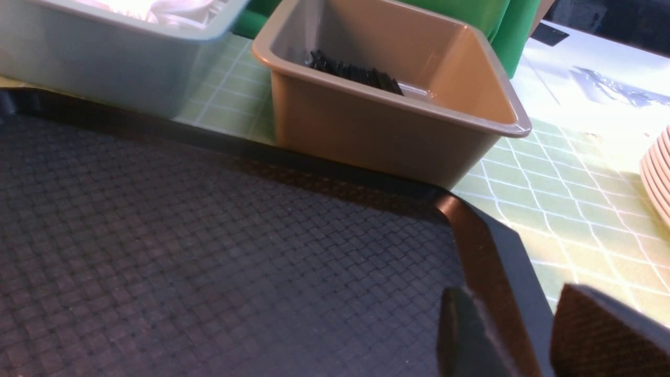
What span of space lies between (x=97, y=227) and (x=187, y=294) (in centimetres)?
7.8

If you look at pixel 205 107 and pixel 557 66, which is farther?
pixel 557 66

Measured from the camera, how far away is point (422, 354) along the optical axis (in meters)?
0.285

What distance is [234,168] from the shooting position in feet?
1.269

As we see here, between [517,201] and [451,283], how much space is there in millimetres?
169

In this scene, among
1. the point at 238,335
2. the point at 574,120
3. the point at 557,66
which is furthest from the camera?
the point at 557,66

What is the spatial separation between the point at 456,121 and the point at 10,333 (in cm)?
30.7

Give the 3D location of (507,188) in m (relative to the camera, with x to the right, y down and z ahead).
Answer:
(0.167, -0.009, 0.488)

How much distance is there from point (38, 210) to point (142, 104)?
0.470ft

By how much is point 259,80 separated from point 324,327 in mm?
338

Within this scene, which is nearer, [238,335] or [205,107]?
[238,335]

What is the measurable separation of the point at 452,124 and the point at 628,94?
0.716m

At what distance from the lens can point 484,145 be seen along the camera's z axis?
0.387 m

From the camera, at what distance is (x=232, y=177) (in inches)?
14.79

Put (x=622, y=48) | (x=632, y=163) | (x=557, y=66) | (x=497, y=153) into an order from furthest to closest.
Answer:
(x=622, y=48)
(x=557, y=66)
(x=632, y=163)
(x=497, y=153)

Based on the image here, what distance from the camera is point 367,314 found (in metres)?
0.299

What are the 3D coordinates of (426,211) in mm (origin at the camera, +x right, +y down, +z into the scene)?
(71, 13, 409)

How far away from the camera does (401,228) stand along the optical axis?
0.380m

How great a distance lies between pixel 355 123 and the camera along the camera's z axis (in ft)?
1.266

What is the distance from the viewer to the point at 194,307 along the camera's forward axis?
27.1 cm

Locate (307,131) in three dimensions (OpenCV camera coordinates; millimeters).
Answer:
(-32, -56, 401)

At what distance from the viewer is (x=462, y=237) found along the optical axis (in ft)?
1.258

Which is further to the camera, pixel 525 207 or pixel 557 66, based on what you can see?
pixel 557 66
